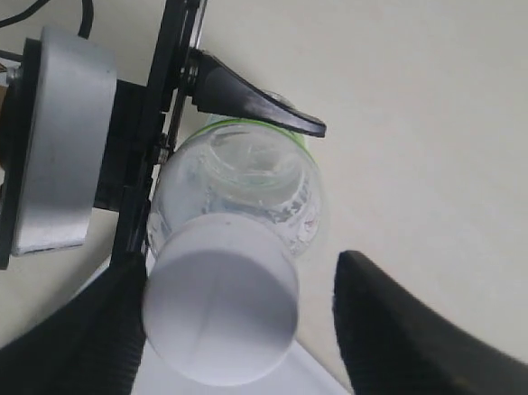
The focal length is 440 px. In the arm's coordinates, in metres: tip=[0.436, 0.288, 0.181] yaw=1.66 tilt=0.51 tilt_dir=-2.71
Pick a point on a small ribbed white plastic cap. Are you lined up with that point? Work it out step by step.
Small ribbed white plastic cap: at (222, 308)
Spot straight below the gripper: (243, 284)
Error right in the image ≈ 0.000 m
Error up in the image ≈ -0.001 m
Image right, in the arm's axes = (cos(yaw), sin(yaw)) = (cos(1.66), sin(1.66)) = (-0.089, 0.996)
Image up, in the arm's axes = (-sin(yaw), cos(yaw)) = (-0.996, -0.089)
Move = error right × image right + error up × image up = 0.000 × (-0.089, 0.996) + (-0.001) × (-0.996, -0.089) = (0.001, 0.000) m
Goal = tip + move = (0.436, 0.288) + (0.001, 0.000) = (0.437, 0.288) m
Distance to move = √(0.001² + 0.000²) = 0.001 m
Lined up (within 0.02 m)? 0.001 < 0.02, so yes
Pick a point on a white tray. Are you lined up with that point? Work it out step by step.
White tray: at (316, 381)
Spot straight below the gripper: (243, 284)
Error right in the image ≈ 0.021 m
Error up in the image ≈ -0.091 m
Image right, in the arm's axes = (cos(yaw), sin(yaw)) = (cos(1.66), sin(1.66)) = (-0.089, 0.996)
Image up, in the arm's axes = (-sin(yaw), cos(yaw)) = (-0.996, -0.089)
Move = error right × image right + error up × image up = 0.021 × (-0.089, 0.996) + (-0.091) × (-0.996, -0.089) = (0.089, 0.029) m
Goal = tip + move = (0.436, 0.288) + (0.089, 0.029) = (0.525, 0.317) m
Distance to move = √(0.089² + 0.029²) = 0.094 m
Lined up (within 0.02 m)? 0.094 ≥ 0.02, so no
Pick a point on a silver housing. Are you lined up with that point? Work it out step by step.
Silver housing: at (54, 142)
Spot straight below the gripper: (243, 284)
Error right in the image ≈ -0.055 m
Error up in the image ≈ 0.038 m
Image right, in the arm's axes = (cos(yaw), sin(yaw)) = (cos(1.66), sin(1.66)) = (-0.089, 0.996)
Image up, in the arm's axes = (-sin(yaw), cos(yaw)) = (-0.996, -0.089)
Move = error right × image right + error up × image up = -0.055 × (-0.089, 0.996) + 0.038 × (-0.996, -0.089) = (-0.033, -0.058) m
Goal = tip + move = (0.436, 0.288) + (-0.033, -0.058) = (0.403, 0.230) m
Distance to move = √((-0.033)² + (-0.058)²) = 0.067 m
Lined up (within 0.02 m)? 0.067 ≥ 0.02, so no
